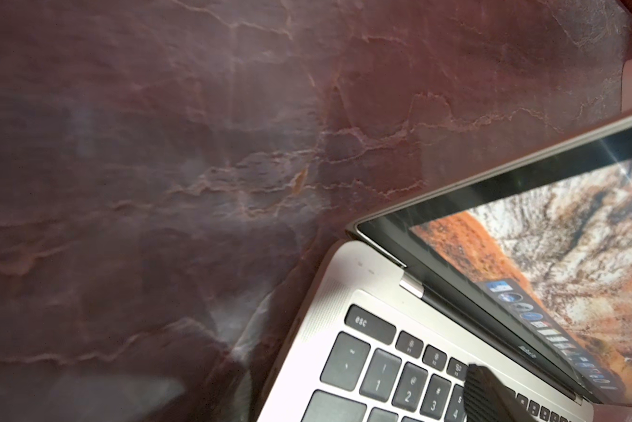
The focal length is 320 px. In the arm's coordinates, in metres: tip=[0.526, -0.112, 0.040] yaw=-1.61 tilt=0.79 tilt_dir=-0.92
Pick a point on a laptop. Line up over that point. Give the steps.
Laptop: at (335, 294)
Spot straight below the gripper: (328, 361)
Error right in the image ≈ 0.003 m
Error up in the image ≈ 0.021 m
Image right, in the arm's axes = (cos(yaw), sin(yaw)) = (cos(-1.61), sin(-1.61)) = (-0.039, -0.999)
Image up, in the arm's axes = (-sin(yaw), cos(yaw)) = (0.999, -0.039)
Move = error right · image right + error up · image up = 0.003 · (-0.039, -0.999) + 0.021 · (0.999, -0.039) = (0.021, -0.004) m
Target = tip + move = (0.526, -0.112) + (0.021, -0.004) = (0.547, -0.116) m
Distance to move = √(0.021² + (-0.004)²) = 0.021 m
Lined up before the move (within 0.02 m)? 0.021 ≥ 0.02, so no
